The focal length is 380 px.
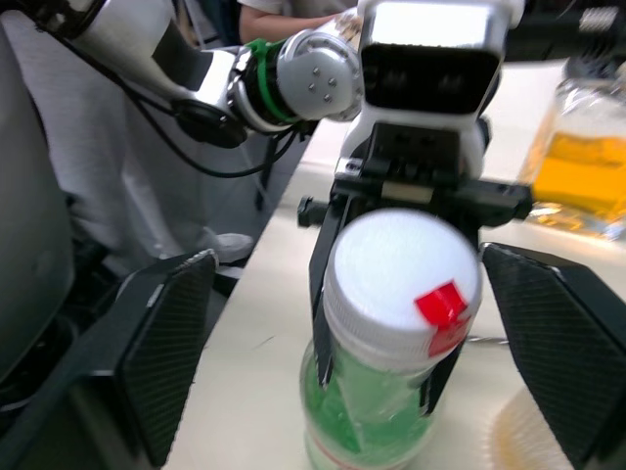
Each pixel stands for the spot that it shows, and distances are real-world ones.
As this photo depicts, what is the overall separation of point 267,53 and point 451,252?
23.3 cm

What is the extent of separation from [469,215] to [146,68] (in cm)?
25.6

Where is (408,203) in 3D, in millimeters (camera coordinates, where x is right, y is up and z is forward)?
(36, 10, 144)

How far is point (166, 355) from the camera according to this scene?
70mm

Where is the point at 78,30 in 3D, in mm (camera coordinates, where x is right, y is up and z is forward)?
(-152, 130, 249)

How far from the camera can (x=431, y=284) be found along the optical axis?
0.272 ft

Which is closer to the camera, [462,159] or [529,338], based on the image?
[529,338]

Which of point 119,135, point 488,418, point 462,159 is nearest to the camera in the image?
point 462,159

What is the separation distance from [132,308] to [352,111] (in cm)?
22.9

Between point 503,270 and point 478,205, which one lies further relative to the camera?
point 478,205

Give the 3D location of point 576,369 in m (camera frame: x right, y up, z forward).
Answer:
(0.046, -0.024, 0.066)

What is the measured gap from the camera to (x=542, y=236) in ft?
1.122

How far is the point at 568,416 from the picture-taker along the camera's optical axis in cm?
6.9

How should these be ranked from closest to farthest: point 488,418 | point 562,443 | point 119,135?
point 562,443
point 488,418
point 119,135

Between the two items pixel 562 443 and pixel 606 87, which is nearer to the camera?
pixel 562 443

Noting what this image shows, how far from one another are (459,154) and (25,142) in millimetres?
253

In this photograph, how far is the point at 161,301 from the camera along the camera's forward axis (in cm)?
6.9

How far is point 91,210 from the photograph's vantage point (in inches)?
27.30

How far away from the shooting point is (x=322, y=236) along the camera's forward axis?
14.9 cm

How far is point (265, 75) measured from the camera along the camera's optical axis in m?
0.273

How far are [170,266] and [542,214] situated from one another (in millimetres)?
358

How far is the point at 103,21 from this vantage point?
249 millimetres

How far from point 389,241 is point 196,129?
0.910 feet
